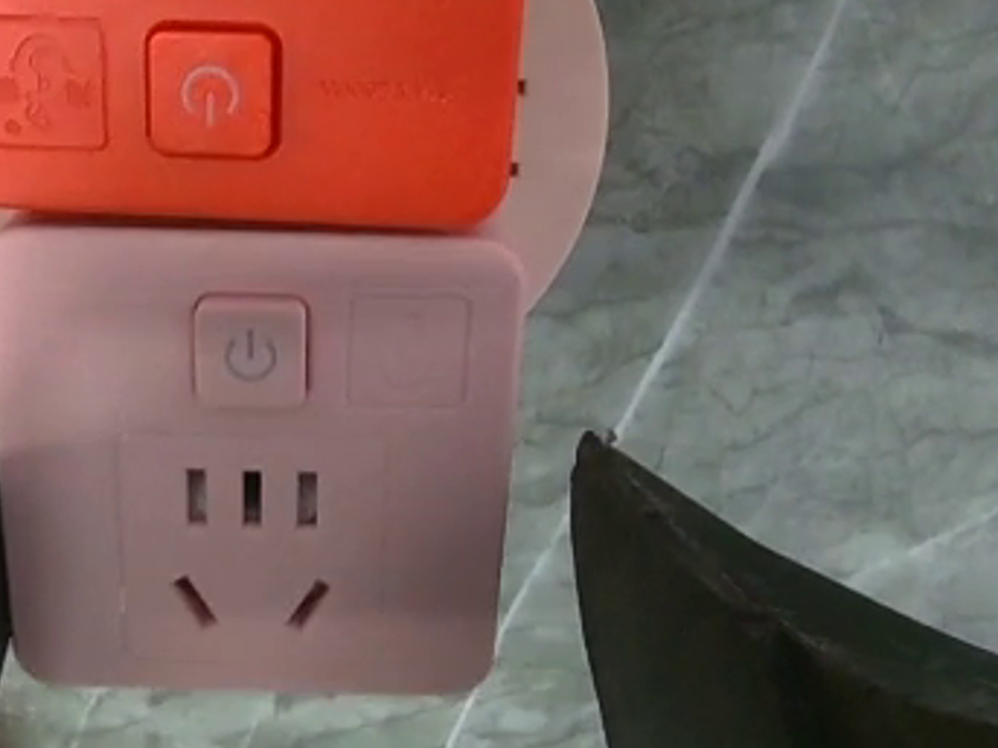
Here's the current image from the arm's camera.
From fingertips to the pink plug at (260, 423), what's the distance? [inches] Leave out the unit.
1.0
